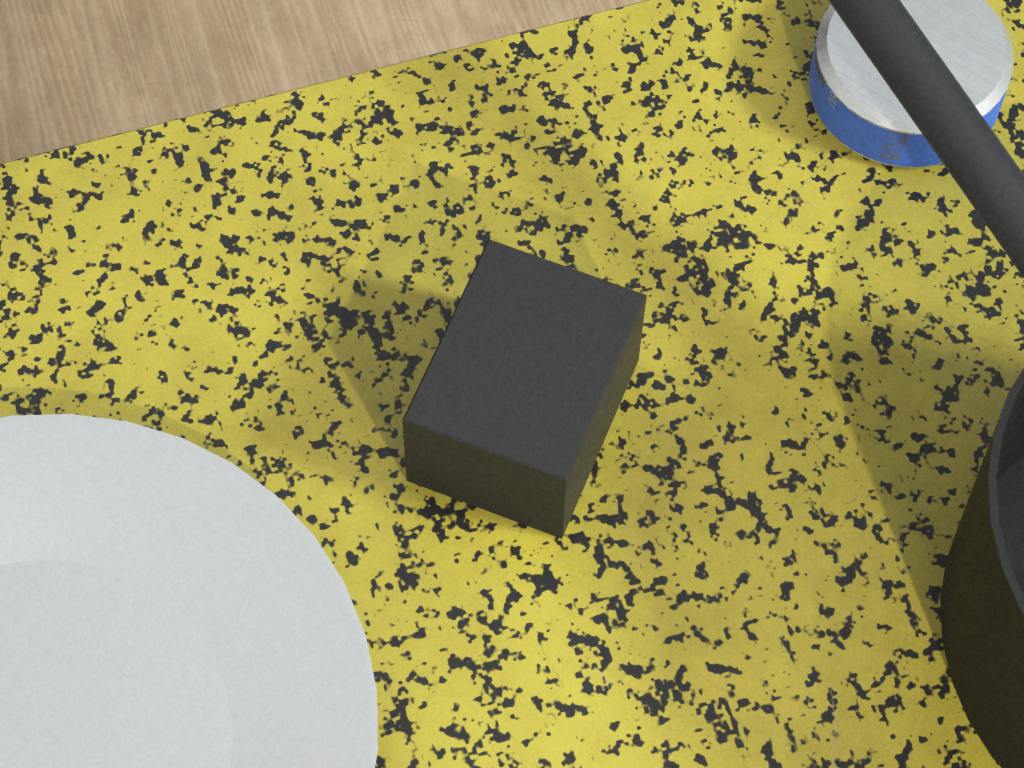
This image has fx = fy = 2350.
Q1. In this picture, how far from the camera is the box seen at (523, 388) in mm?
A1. 907

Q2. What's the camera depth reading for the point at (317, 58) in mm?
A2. 1985

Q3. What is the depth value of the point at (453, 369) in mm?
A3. 911

